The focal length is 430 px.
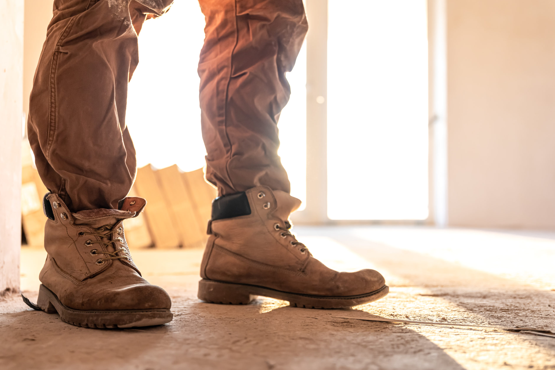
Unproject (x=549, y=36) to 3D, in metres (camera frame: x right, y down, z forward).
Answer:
(2.44, -1.33, 3.90)

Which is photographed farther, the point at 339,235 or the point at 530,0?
the point at 530,0

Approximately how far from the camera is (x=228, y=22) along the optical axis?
2.84 ft

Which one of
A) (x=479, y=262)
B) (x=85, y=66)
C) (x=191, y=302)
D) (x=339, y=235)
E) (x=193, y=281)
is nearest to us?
(x=85, y=66)

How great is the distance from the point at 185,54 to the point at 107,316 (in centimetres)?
320

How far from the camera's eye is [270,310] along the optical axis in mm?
748

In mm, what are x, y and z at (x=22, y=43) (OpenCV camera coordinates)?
(-548, -304, 933)

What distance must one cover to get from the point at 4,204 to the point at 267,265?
53 cm

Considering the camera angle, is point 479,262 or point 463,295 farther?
point 479,262

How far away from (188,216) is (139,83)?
171 cm

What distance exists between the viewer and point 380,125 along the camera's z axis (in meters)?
4.27

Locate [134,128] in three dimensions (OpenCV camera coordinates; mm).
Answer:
(-1119, -438, 3393)

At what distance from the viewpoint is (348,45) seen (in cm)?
427

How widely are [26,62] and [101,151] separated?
3.15 m

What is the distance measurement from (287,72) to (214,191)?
4.54 feet

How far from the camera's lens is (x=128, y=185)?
70 cm

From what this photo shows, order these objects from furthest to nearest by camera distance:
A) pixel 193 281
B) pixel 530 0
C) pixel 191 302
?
pixel 530 0 → pixel 193 281 → pixel 191 302

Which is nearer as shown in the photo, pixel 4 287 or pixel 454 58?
pixel 4 287

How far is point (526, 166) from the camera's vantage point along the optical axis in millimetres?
3918

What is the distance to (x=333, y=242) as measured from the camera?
2453mm

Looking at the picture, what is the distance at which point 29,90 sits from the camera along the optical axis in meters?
2.96

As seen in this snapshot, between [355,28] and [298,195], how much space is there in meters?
1.77

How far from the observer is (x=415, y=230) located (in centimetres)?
354
